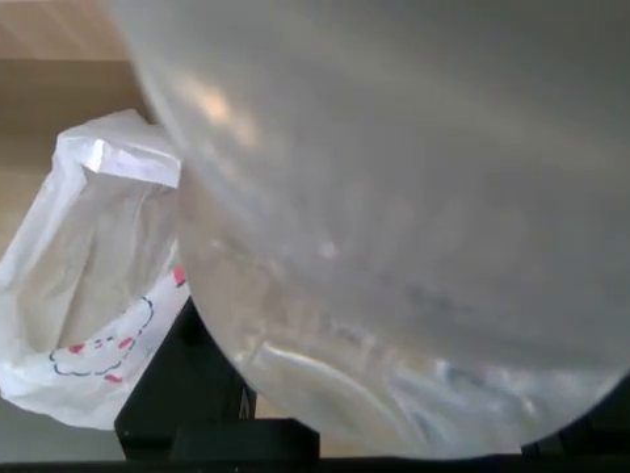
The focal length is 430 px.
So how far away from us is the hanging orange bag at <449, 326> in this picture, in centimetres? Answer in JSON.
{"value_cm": null}
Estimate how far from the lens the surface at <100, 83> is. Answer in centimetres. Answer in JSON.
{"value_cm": 67}
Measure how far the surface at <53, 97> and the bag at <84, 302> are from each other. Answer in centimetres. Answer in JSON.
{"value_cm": 37}
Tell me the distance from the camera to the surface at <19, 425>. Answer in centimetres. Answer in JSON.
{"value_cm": 117}
